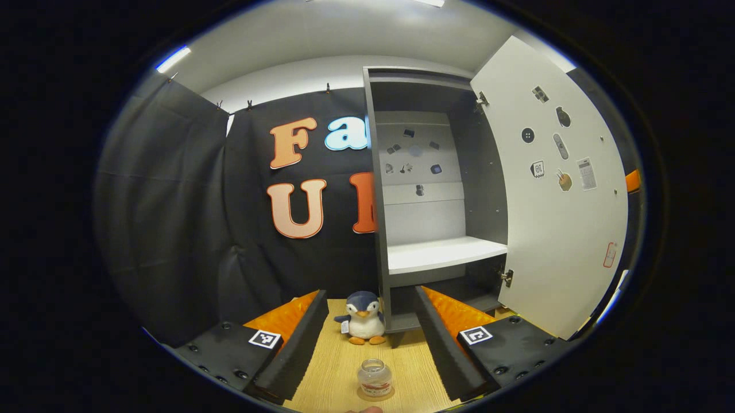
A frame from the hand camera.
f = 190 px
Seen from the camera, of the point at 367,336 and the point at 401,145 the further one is the point at 401,145.
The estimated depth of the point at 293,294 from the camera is 33.3 in.
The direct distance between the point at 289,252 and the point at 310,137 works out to 27.4 in.
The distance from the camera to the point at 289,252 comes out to 33.7 in.
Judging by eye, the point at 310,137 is 35.5 in from the camera.
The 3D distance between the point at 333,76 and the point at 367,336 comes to 66.5 in.
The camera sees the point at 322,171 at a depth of 34.7 in.
